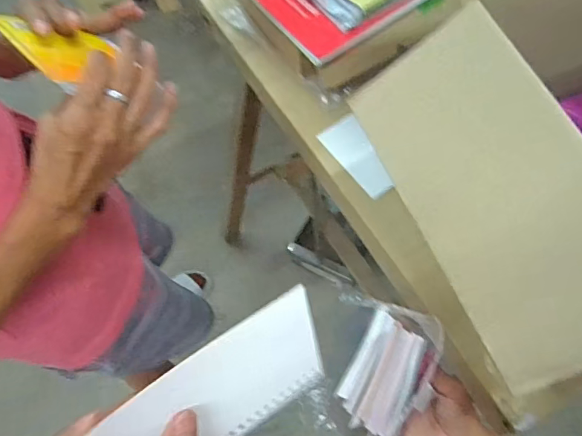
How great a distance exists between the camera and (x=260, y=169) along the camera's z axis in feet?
4.899

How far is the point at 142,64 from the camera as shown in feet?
1.245

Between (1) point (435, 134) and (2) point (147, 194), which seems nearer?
(1) point (435, 134)

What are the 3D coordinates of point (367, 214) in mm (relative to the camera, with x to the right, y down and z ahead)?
(110, -5, 655)

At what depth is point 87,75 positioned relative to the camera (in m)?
0.361

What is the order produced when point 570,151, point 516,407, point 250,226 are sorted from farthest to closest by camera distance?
point 250,226 → point 516,407 → point 570,151

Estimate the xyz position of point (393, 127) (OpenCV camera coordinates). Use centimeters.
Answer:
(9.4, -8.2, 41.8)

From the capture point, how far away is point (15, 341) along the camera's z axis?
0.516m

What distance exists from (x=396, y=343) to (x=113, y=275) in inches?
15.19

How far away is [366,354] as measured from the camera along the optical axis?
0.355 metres

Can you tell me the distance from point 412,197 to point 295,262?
1.147 metres

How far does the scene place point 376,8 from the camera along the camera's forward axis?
67.7 centimetres

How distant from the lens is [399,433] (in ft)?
1.073

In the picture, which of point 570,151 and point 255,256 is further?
point 255,256

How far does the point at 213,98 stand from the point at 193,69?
18.1 centimetres

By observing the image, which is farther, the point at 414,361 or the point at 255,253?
the point at 255,253

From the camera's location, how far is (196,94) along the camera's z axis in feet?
8.533

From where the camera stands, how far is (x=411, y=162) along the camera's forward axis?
0.405 metres

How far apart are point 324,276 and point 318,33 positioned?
3.012 feet

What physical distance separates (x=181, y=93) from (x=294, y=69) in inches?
78.11

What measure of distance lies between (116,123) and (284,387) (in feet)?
0.784

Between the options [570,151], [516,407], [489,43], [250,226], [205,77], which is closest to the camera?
[570,151]

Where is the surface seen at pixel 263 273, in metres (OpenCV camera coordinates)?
(-0.093, 0.191, 1.583)
